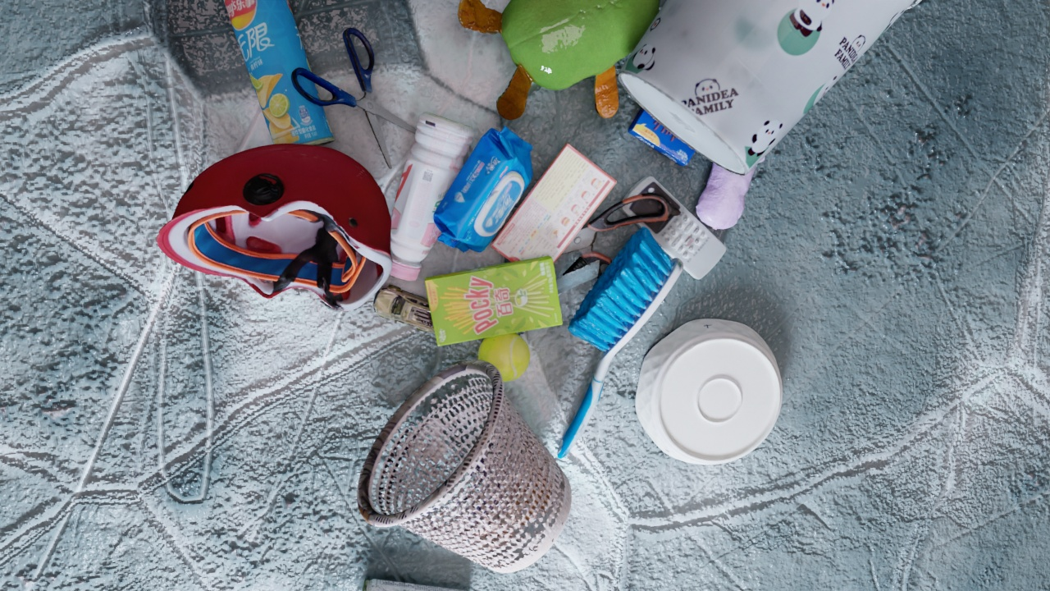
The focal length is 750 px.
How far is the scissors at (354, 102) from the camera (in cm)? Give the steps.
Opposite edges: (291, 76), (389, 157)
Actual size parallel to the image plane: about 14.7 cm
Size in the image = sqrt((389 - 291)^2 + (157 - 76)^2) = 127 px
Distance = focal length * actual size / size in the image = 750 * 14.7 / 127 = 86.8 cm
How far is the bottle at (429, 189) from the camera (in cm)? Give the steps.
Opposite edges: (449, 119), (393, 277)
Actual size parallel to the image plane: about 20.0 cm
Size in the image = sqrt((449 - 393)^2 + (277 - 119)^2) = 168 px
Distance = focal length * actual size / size in the image = 750 * 20.0 / 168 = 89.3 cm
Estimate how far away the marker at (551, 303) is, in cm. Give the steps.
Opposite edges: (513, 264), (597, 264)
Actual size parallel to the image plane: about 10.7 cm
Size in the image = 597 - 513 = 84 px
Distance = focal length * actual size / size in the image = 750 * 10.7 / 84 = 95.5 cm
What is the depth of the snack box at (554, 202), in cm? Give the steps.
Opposite edges: (587, 158), (509, 261)
Actual size parallel to the image plane: about 15.8 cm
Size in the image = sqrt((587 - 509)^2 + (261 - 158)^2) = 129 px
Distance = focal length * actual size / size in the image = 750 * 15.8 / 129 = 91.9 cm
